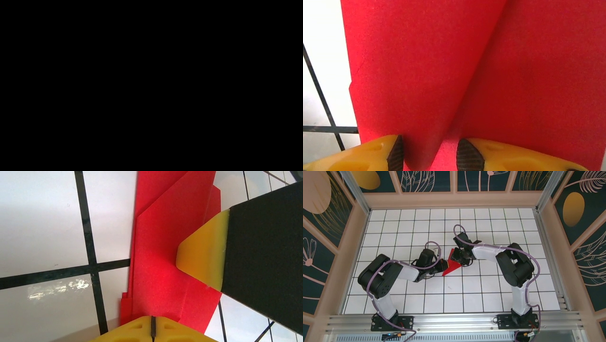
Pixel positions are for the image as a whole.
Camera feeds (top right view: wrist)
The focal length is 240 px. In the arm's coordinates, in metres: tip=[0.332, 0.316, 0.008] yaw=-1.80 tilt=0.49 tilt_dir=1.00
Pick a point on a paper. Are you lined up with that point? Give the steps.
Paper: at (419, 50)
Spot straight below the gripper: (435, 145)
Error right in the image ≈ -0.005 m
Error up in the image ≈ 0.039 m
Image right, in the arm's axes = (cos(yaw), sin(yaw)) = (cos(-1.80), sin(-1.80)) = (-0.227, -0.974)
Image up, in the arm's axes = (-sin(yaw), cos(yaw)) = (0.974, -0.227)
Move = error right × image right + error up × image up = -0.005 × (-0.227, -0.974) + 0.039 × (0.974, -0.227) = (0.039, -0.004) m
Target = tip + move = (0.332, 0.316) + (0.039, -0.004) = (0.371, 0.312) m
Distance to move = √(0.039² + (-0.004)²) = 0.039 m
Lined up (within 0.02 m)? 0.039 ≥ 0.02, so no
